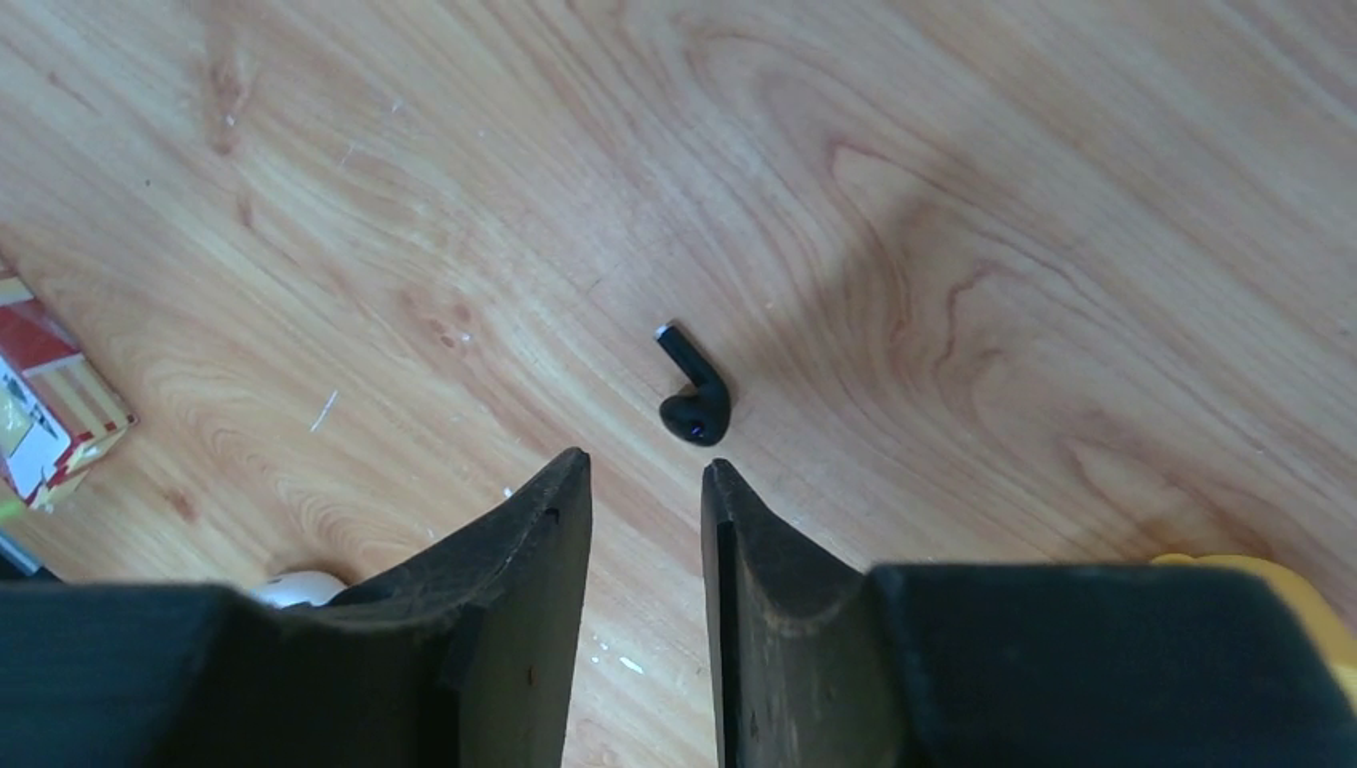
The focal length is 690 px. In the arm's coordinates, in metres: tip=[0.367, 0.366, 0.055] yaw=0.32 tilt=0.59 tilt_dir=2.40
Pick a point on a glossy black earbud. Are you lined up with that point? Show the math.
Glossy black earbud: pixel (695, 412)
Going straight down, the gripper lands at: (684, 412)
Gap right in the image ~ 0.002 m
Gap up in the image ~ 0.000 m
Image right, in the arm's axes = (cos(yaw), sin(yaw)) = (cos(0.32), sin(0.32)) = (0.949, 0.315)
Image up, in the arm's axes = (-sin(yaw), cos(yaw)) = (-0.315, 0.949)
Move = gap right * image right + gap up * image up = 0.002 * (0.949, 0.315) + 0.000 * (-0.315, 0.949) = (0.002, 0.001) m
New position = tip + move = (0.367, 0.366) + (0.002, 0.001) = (0.369, 0.367) m
Length of the move = sqrt(0.002**2 + 0.001**2) = 0.002 m
Lined up (within 0.02 m)? 0.002 < 0.02, so yes
